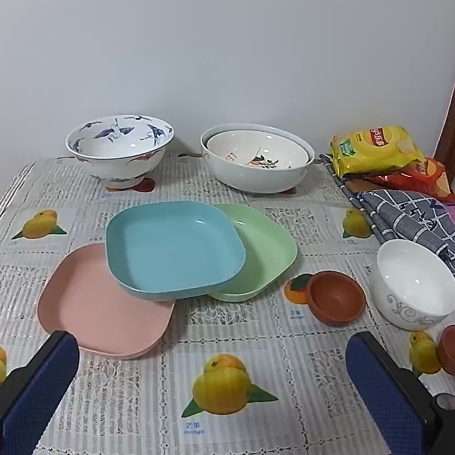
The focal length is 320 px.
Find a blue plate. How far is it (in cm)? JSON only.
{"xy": [179, 248], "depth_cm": 36.6}
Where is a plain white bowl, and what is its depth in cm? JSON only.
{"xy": [413, 286], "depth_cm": 36.5}
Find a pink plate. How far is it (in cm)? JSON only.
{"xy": [83, 300], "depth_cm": 33.4}
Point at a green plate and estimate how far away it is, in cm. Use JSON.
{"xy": [271, 248], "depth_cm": 42.3}
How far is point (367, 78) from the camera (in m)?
0.559
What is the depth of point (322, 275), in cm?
35.7
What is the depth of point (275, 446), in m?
0.235
